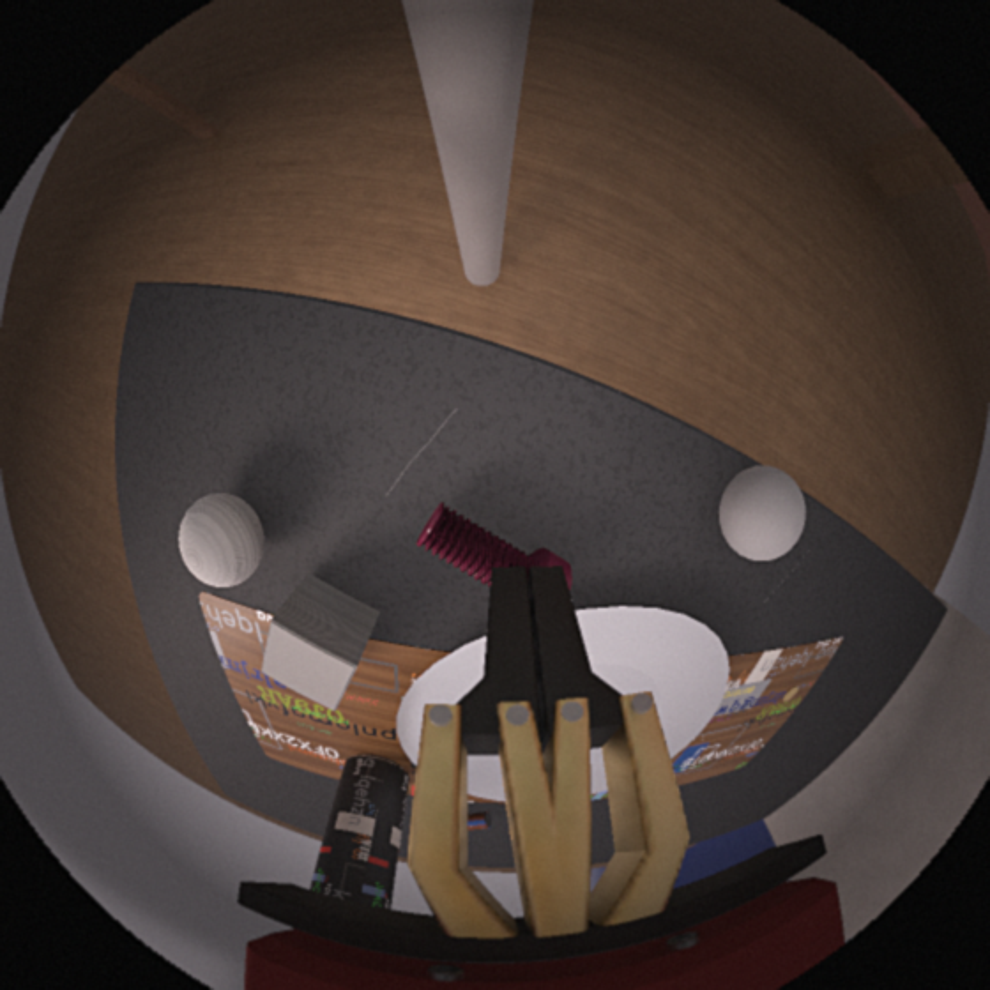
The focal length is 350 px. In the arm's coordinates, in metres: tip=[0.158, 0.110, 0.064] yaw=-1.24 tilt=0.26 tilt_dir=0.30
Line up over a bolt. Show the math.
Bolt: pixel (479, 547)
Going straight down, the gripper lands at: (514, 526)
Offset right in the image ≈ -0.015 m
Offset up in the image ≈ 0.001 m
Image right, in the arm's axes = (cos(yaw), sin(yaw)) = (cos(-1.24), sin(-1.24)) = (0.325, -0.946)
Image up, in the arm's axes = (-sin(yaw), cos(yaw)) = (0.946, 0.325)
Move = offset right × image right + offset up × image up = -0.015 × (0.325, -0.946) + 0.001 × (0.946, 0.325) = (-0.004, 0.015) m
Goal = tip + move = (0.158, 0.110) + (-0.004, 0.015) = (0.154, 0.125) m
Length of the move = √((-0.004)² + 0.015²) = 0.016 m
Lined up before moving (within 0.02 m)? 0.016 < 0.02, so yes
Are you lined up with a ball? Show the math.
Ball: pixel (762, 513)
Going straight down, the gripper lands at: (514, 526)
Offset right in the image ≈ 0.097 m
Offset up in the image ≈ 0.017 m
Image right, in the arm's axes = (cos(yaw), sin(yaw)) = (cos(-1.24), sin(-1.24)) = (0.325, -0.946)
Image up, in the arm's axes = (-sin(yaw), cos(yaw)) = (0.946, 0.325)
Move = offset right × image right + offset up × image up = 0.097 × (0.325, -0.946) + 0.017 × (0.946, 0.325) = (0.048, -0.086) m
Goal = tip + move = (0.158, 0.110) + (0.048, -0.086) = (0.206, 0.024) m
Length of the move = √(0.048² + (-0.086)²) = 0.098 m
Lined up (within 0.02 m)? 0.098 ≥ 0.02, so no
